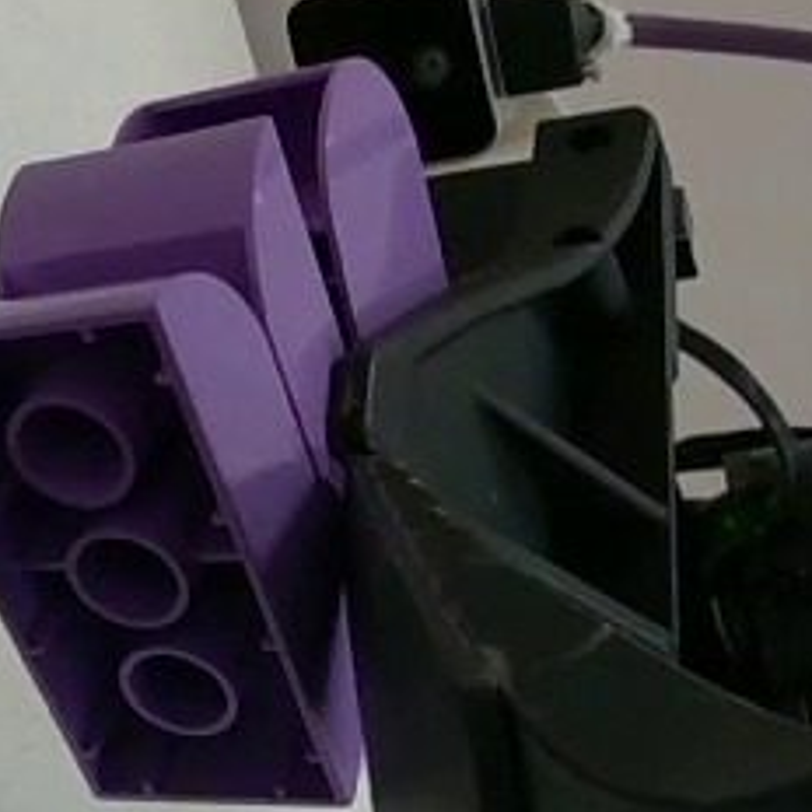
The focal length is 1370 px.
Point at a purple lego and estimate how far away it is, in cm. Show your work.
Pixel: (103, 435)
Edges: (1, 613), (320, 477)
Size in pixels = √((320 − 1)² + (613 − 477)²) = 347 px
True size ≈ 3.7 cm
Distance from the camera = focal length × true size ÷ size in pixels = 1370 × 3.7 ÷ 347 = 14.6 cm
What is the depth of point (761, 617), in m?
0.277
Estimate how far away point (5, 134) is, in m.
0.538
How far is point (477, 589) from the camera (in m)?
0.103
